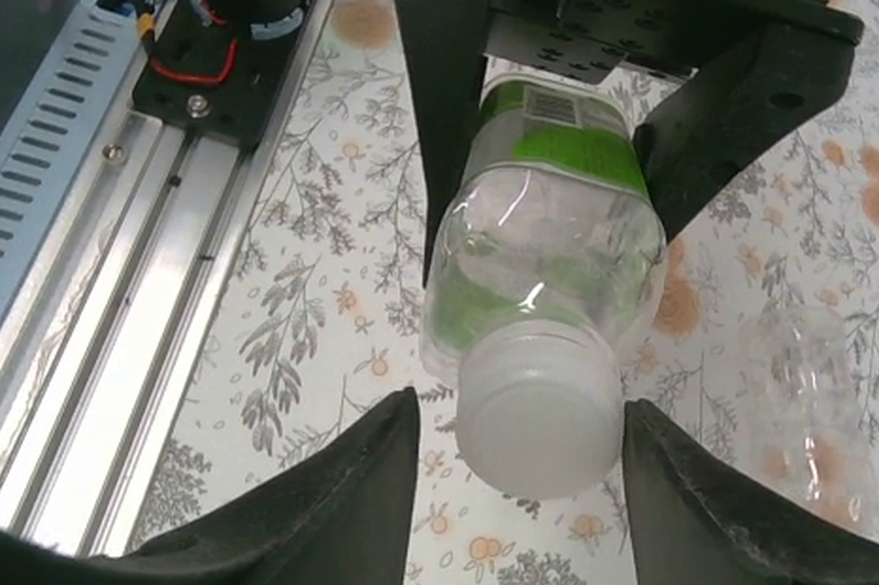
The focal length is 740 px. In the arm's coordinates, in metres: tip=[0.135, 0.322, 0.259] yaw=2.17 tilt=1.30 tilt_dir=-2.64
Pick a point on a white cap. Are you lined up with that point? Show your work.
White cap: at (538, 380)
Spot straight below the gripper: (519, 415)
Error right in the image: about -0.002 m
Error up in the image: about 0.003 m
Image right, in the arm's axes = (cos(yaw), sin(yaw)) = (cos(2.17), sin(2.17)) = (-0.564, 0.826)
Image up, in the arm's axes = (-sin(yaw), cos(yaw)) = (-0.826, -0.564)
Move = error right * image right + error up * image up = -0.002 * (-0.564, 0.826) + 0.003 * (-0.826, -0.564) = (-0.001, -0.003) m
New position = tip + move = (0.135, 0.322) + (-0.001, -0.003) = (0.134, 0.319) m
Length of the move = sqrt((-0.001)^2 + (-0.003)^2) = 0.003 m
Lined up (within 0.02 m)? 0.003 < 0.02, so yes
